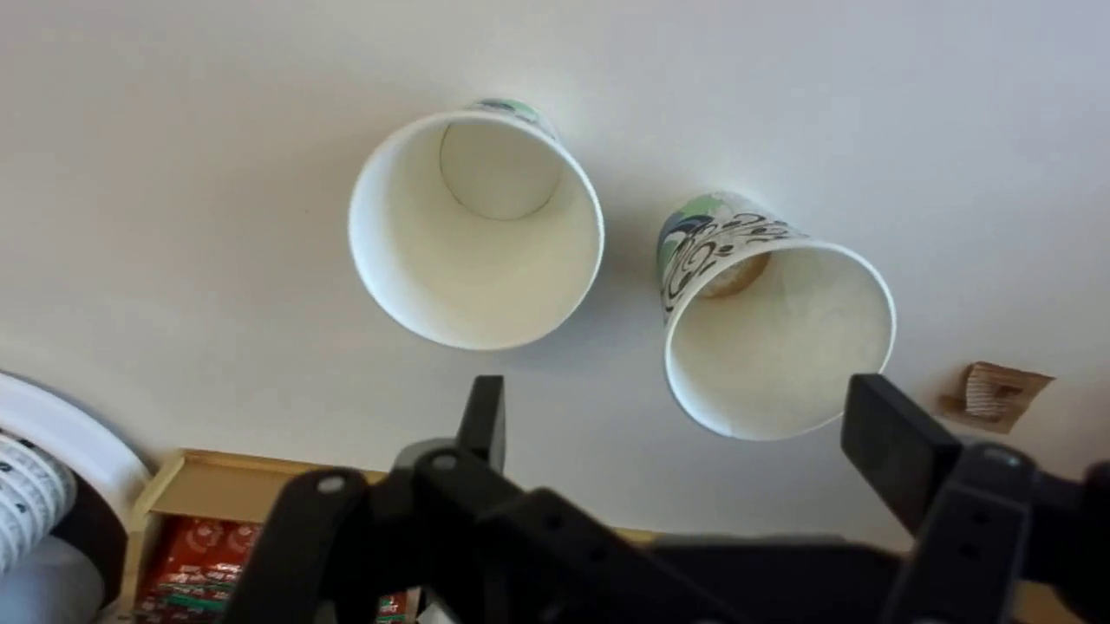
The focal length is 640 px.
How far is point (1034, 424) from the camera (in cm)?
41.3
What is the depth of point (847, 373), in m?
0.254
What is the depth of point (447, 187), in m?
0.320
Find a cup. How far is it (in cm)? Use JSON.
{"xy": [776, 297], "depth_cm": 31.7}
